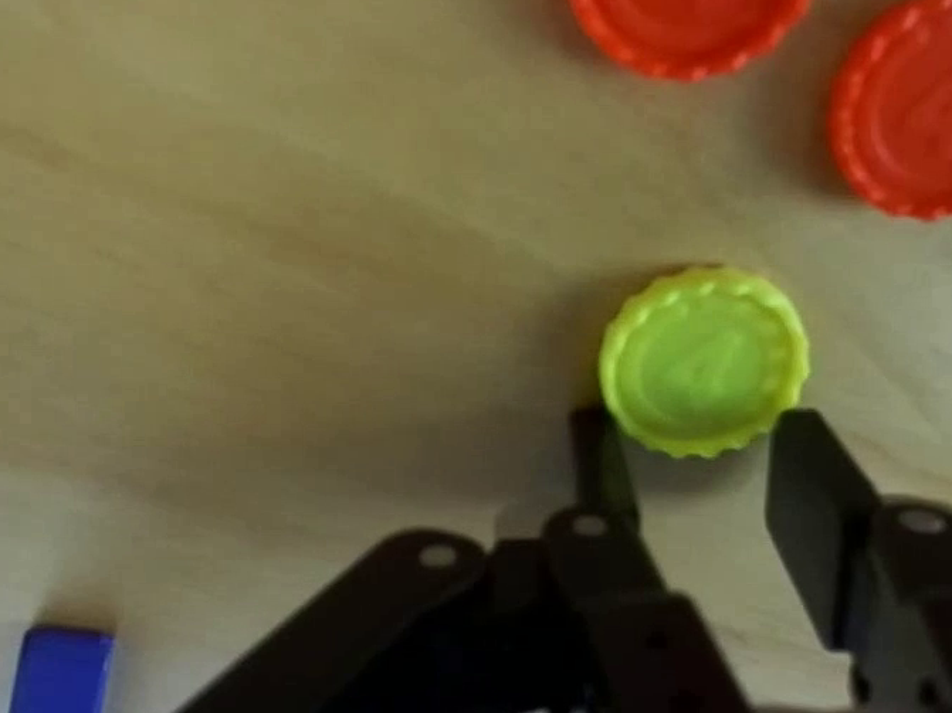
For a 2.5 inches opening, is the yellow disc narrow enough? yes
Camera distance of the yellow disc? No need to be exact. 6 inches
